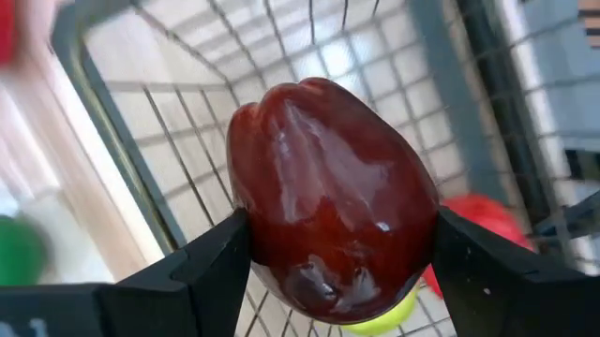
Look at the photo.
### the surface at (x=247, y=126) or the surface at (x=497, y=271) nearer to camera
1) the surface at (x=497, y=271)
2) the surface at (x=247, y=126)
1

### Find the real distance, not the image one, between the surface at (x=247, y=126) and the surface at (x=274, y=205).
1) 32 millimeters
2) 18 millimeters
1

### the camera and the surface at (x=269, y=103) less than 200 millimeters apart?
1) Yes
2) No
1

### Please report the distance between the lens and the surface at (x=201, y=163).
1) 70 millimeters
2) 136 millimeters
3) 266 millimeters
3

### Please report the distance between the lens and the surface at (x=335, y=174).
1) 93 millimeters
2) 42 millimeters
1

